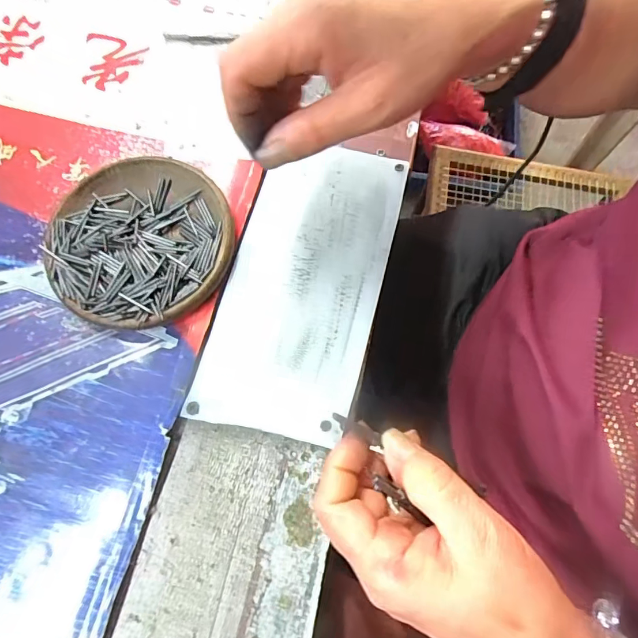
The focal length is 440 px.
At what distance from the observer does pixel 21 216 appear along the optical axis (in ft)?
0.959

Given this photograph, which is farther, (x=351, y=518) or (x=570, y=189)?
(x=570, y=189)

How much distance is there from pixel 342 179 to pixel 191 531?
234mm

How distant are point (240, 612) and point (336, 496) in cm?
9.2

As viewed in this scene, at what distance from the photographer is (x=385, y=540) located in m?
0.185

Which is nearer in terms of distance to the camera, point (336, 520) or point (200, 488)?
point (336, 520)

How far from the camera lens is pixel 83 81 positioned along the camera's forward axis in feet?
1.075

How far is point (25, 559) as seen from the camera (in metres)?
0.231

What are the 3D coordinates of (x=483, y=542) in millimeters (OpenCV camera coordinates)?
(66, 90, 176)

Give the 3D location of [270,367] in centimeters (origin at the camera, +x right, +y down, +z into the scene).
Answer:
(-2.8, 2.9, 25.8)

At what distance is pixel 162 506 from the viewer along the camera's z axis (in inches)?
9.54

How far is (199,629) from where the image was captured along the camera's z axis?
0.737 ft

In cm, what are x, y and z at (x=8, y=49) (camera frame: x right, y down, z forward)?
(-23.6, -20.5, 33.3)

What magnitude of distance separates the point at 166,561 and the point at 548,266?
1.038ft

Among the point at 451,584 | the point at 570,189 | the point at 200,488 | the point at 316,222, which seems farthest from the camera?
the point at 570,189

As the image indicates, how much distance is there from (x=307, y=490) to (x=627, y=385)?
180 millimetres

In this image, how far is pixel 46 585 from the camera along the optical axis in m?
0.227

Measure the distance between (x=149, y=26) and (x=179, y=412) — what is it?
11.82 inches

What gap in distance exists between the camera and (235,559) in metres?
0.236

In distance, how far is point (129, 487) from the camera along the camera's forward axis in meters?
0.240

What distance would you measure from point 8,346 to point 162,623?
18.1 cm

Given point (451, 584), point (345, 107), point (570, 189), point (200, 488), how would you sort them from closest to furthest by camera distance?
point (451, 584) < point (345, 107) < point (200, 488) < point (570, 189)

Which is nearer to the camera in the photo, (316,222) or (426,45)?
(426,45)
